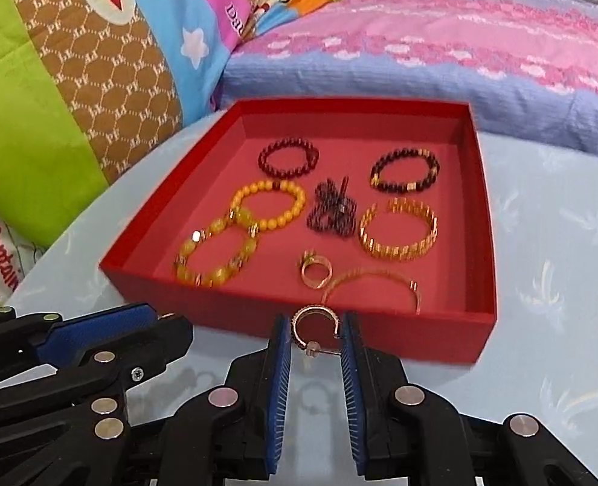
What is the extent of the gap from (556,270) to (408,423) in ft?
0.703

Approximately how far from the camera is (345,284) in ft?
0.801

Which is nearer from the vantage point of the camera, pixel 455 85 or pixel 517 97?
pixel 517 97

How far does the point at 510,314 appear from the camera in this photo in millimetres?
205

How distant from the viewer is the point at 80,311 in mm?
264

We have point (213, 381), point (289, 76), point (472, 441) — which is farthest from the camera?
point (289, 76)

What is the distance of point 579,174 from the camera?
283 millimetres

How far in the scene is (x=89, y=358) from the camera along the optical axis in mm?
100

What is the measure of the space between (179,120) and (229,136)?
13.8 cm

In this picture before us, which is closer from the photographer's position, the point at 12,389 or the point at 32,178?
the point at 12,389

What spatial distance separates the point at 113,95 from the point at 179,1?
0.556 feet

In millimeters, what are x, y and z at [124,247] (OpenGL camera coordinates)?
(-125, -4, -248)

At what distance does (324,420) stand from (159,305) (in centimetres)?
12.8

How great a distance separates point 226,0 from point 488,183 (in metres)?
0.496

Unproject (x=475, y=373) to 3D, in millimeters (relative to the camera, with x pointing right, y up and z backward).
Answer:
(98, -74, -185)

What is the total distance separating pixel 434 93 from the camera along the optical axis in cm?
39.7

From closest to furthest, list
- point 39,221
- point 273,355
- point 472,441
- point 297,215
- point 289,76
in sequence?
point 472,441 < point 273,355 < point 297,215 < point 39,221 < point 289,76

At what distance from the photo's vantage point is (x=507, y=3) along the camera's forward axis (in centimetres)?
67.9

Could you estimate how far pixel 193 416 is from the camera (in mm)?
72

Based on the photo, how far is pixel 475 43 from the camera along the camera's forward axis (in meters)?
0.469

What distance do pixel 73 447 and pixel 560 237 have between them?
308 millimetres

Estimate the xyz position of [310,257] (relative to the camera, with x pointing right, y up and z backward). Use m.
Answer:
(0.008, -0.010, -0.260)

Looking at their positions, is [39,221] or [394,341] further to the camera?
[39,221]
